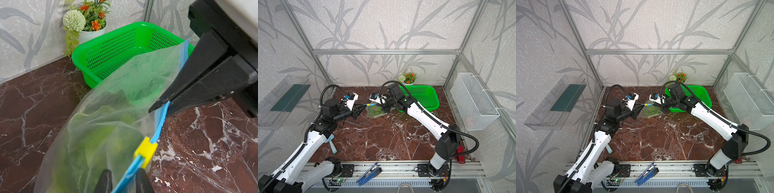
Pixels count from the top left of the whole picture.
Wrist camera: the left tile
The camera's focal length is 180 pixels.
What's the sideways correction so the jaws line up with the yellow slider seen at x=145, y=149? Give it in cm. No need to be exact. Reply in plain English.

Should be 1 centimetre to the right.

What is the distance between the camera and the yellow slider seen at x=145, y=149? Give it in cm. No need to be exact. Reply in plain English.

It's about 10 centimetres away.

